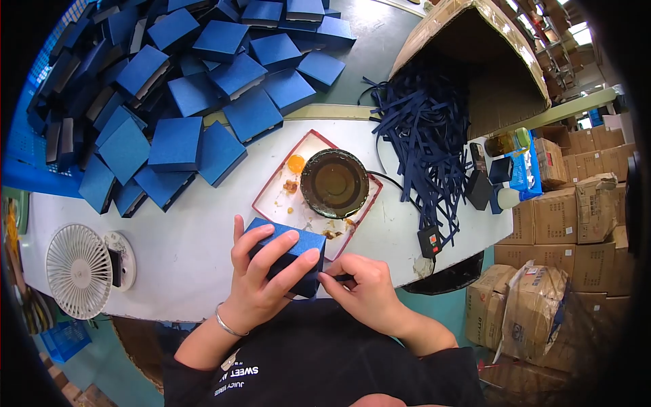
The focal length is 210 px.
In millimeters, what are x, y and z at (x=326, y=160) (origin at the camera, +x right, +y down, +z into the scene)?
(4, -77, 339)

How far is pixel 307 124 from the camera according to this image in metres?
0.414

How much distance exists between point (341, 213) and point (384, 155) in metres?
0.203

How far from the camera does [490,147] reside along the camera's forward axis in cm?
58.0

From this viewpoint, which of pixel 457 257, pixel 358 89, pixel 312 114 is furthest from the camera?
pixel 457 257

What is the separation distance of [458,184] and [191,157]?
0.646m

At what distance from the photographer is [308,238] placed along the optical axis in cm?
22.2

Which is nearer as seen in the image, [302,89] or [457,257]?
[302,89]

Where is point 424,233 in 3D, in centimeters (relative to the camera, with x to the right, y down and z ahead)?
(24.0, 6.3, 45.6)

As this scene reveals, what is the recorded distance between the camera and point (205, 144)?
0.325m

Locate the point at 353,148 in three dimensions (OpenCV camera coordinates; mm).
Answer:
(63, -125, 435)

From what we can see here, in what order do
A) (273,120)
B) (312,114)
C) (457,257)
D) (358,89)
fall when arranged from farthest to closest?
1. (457,257)
2. (358,89)
3. (312,114)
4. (273,120)

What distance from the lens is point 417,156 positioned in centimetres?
47.1

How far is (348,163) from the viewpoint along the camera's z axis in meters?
0.350

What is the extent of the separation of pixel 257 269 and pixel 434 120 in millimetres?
535

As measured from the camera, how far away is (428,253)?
45.6 cm

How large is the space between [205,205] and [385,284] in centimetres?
33.2

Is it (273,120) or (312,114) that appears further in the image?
(312,114)

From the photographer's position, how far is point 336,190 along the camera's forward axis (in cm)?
34.6

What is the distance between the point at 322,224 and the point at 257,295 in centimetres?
22.4

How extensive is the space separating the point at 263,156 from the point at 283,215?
120 mm

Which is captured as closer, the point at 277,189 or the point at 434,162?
the point at 277,189

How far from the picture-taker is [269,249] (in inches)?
7.69
